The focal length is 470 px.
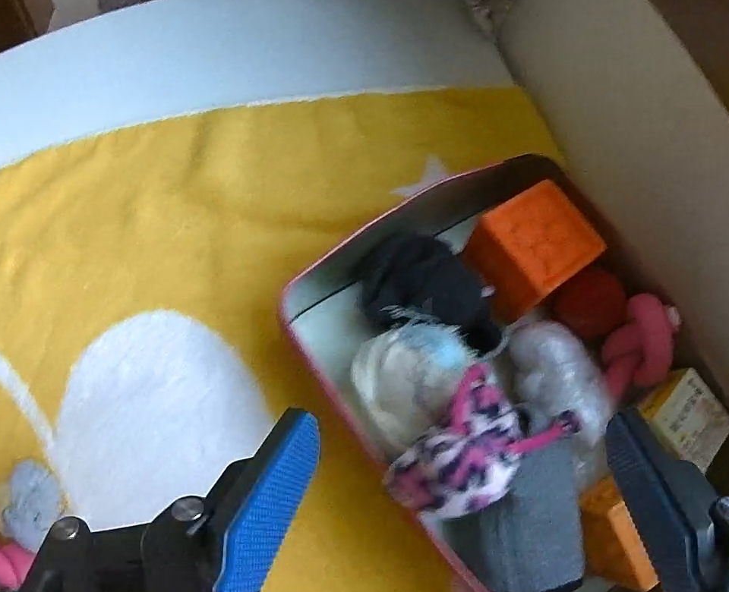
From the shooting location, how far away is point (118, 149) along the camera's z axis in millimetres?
287

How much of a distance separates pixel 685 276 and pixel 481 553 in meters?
0.201

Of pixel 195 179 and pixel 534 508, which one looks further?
pixel 195 179

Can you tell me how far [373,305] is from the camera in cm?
22.6

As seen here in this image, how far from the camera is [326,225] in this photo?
0.279 m

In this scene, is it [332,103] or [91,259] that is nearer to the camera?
[91,259]

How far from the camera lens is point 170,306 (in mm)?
255

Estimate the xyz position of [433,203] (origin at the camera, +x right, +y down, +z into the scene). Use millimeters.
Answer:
(35, -48, 238)

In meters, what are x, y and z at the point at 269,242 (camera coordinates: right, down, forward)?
(-0.057, -0.031, 0.272)

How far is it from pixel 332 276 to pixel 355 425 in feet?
0.265

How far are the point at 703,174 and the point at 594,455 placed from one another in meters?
0.169

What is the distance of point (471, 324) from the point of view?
23.0cm

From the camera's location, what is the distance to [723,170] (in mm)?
188

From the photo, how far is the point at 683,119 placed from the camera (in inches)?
8.08

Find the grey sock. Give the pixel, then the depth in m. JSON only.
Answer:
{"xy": [522, 523], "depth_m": 0.182}

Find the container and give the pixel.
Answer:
[333, 363]

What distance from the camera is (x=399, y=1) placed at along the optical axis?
36.8cm

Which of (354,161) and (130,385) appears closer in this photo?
(130,385)

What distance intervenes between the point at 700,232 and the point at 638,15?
140 mm
